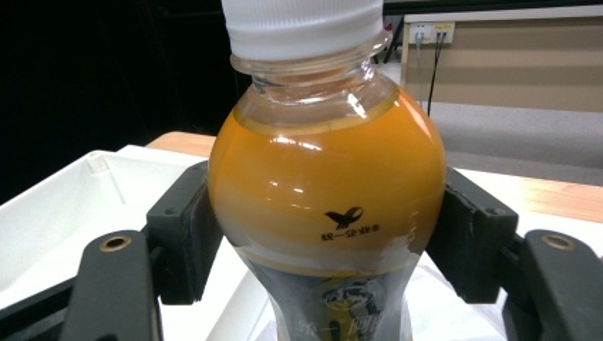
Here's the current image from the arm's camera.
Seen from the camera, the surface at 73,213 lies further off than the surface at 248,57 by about thirty-one centimetres.
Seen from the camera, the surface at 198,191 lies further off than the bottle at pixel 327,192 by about two centimetres.
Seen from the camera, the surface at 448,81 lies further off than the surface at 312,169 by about one hundred twenty-nine centimetres.
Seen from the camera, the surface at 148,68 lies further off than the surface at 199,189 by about one hundred twenty-six centimetres.
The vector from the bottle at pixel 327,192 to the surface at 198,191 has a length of four centimetres.
